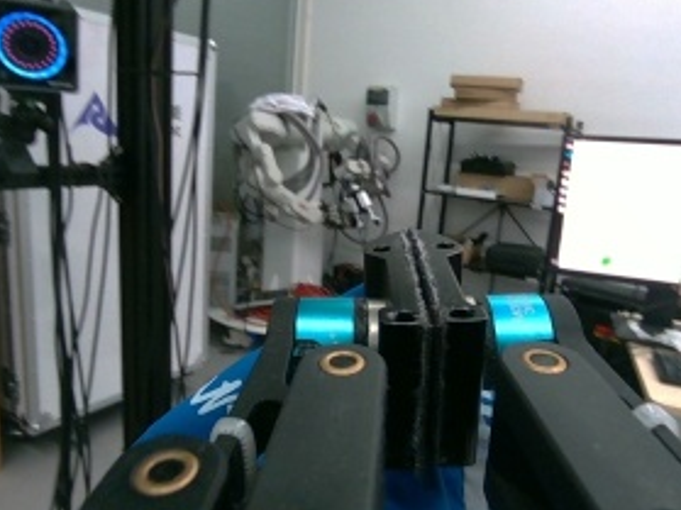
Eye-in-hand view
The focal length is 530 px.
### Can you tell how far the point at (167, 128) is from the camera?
approximately 1.1 m

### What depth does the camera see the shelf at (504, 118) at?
approximately 2.6 m

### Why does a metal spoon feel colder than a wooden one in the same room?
Metal conducts heat away from your hand faster than wood does, so it feels colder even at the same temperature.

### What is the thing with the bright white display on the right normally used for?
It is a monitor, used for showing pictures and information from a computer.

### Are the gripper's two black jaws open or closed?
They are closed, or very nearly so, with their inner faces pressed together.

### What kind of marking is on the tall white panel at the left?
It has a dark blue, angular logo that looks a bit like a letter A.

